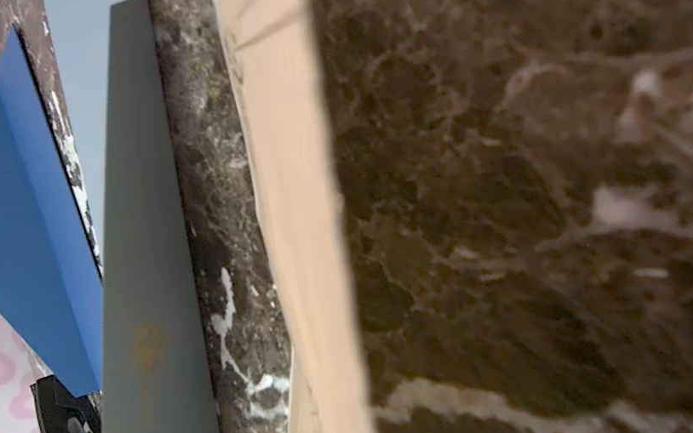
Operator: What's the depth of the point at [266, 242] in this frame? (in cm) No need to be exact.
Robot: 17 cm
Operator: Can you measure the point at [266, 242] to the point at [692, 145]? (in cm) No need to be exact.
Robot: 12 cm
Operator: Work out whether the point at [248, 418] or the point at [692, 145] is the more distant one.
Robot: the point at [248, 418]
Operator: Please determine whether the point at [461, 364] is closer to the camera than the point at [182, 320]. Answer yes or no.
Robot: yes
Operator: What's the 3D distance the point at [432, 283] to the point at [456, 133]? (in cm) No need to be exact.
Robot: 3 cm
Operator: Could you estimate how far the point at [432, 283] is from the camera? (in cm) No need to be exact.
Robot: 12 cm
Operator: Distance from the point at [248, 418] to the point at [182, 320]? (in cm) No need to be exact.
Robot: 4 cm
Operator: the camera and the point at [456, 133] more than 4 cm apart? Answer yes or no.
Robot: yes
